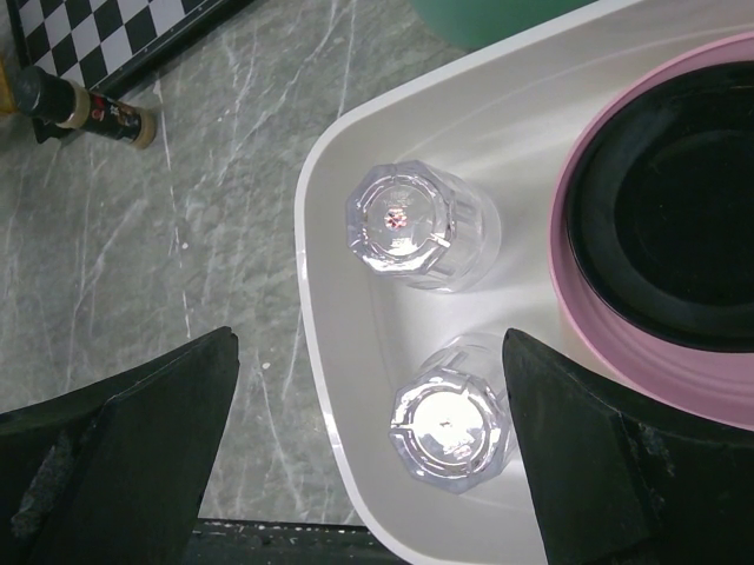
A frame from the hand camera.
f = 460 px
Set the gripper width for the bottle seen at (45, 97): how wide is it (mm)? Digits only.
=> 33
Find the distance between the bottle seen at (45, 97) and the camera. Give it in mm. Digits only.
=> 362
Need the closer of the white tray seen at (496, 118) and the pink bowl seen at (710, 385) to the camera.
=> pink bowl
